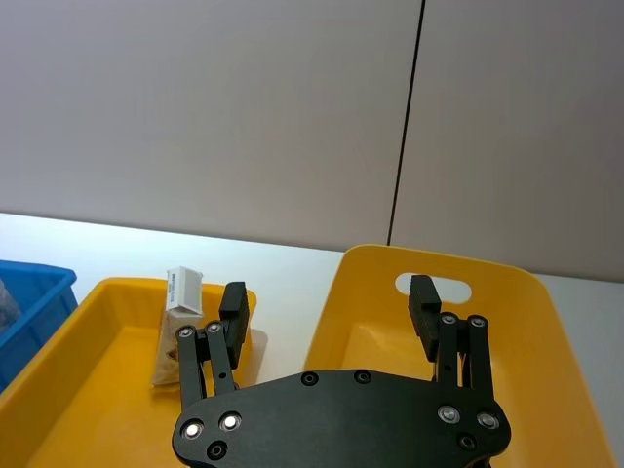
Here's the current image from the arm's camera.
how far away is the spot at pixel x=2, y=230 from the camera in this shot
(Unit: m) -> Around 0.610 metres.
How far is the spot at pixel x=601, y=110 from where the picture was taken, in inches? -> Around 17.0 inches.
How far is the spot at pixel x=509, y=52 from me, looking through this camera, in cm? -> Around 41.3 centimetres.
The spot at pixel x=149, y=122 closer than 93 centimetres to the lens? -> Yep.
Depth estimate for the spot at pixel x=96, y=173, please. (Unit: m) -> Around 0.590 metres.
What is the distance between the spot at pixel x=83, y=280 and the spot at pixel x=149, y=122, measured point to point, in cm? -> Around 23.8 centimetres.
